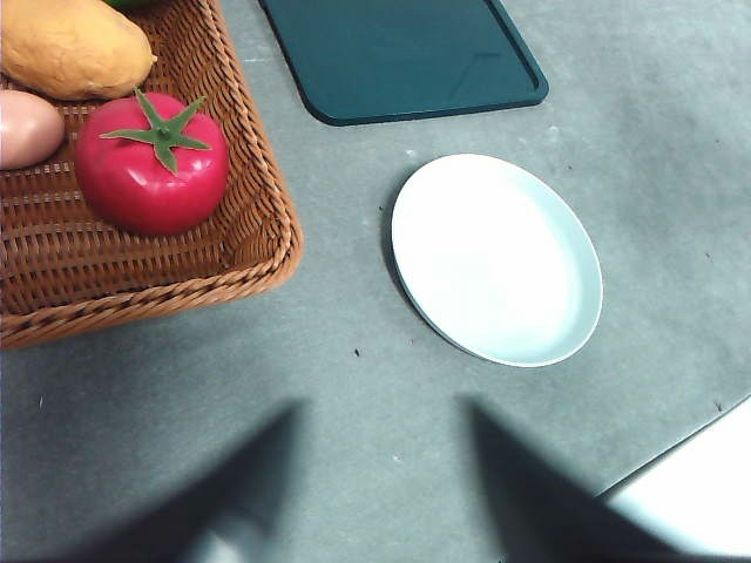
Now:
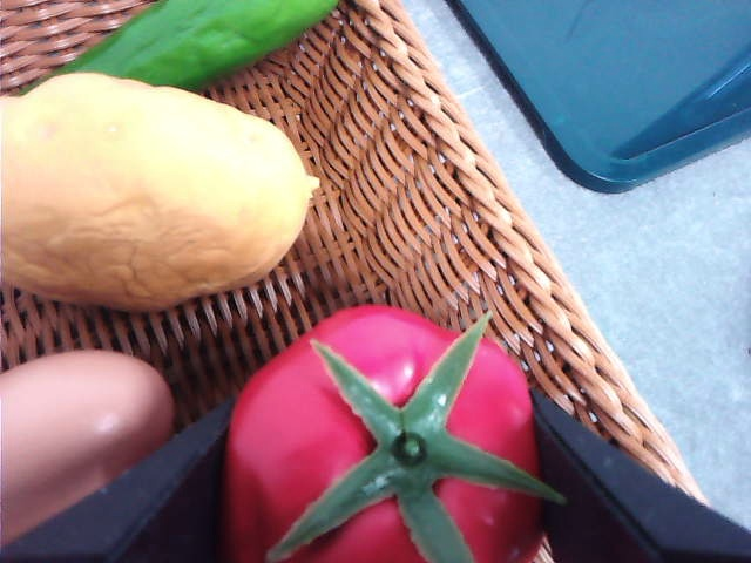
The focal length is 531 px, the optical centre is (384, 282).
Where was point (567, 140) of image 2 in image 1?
[310, 92]
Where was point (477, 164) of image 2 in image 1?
[230, 61]
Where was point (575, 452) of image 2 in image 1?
on the gripper
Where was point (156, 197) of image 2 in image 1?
[77, 33]
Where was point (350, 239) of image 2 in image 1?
hidden
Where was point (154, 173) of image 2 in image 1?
[79, 23]
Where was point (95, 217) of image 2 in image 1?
[49, 34]
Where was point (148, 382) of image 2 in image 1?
[55, 114]
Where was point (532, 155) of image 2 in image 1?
[292, 97]
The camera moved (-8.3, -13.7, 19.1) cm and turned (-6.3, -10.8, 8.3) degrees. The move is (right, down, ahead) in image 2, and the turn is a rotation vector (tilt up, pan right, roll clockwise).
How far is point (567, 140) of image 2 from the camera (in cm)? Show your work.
Same point in image 1: (310, 92)
Lens distortion: small
Without the rotation = (310, 92) rotated by (6.3, 10.8, -8.3) degrees = (377, 32)
Shift in x = 377 - 567 = -190 px
Pixels from centre = 377 - 384 = -7 px
Depth = (focal length · move right - pixels from centre · move ahead) / shift = (531 · (-8.3) - (-7) · 19.1) / (-190) = (-4407.3 - (-133.7)) / (-190) = -4273.6 / (-190) = 22.5 cm
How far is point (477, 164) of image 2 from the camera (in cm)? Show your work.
Same point in image 1: (230, 61)
Lens distortion: small
Without the rotation = (230, 61) rotated by (6.3, 10.8, -8.3) degrees = (295, 18)
Shift in x = 295 - 477 = -182 px
Pixels from centre = 295 - 384 = -89 px
Depth = (focal length · move right - pixels from centre · move ahead) / shift = (531 · (-8.3) - (-89) · 19.1) / (-182) = (-4407.3 - (-1699.9)) / (-182) = -2707.4 / (-182) = 14.9 cm
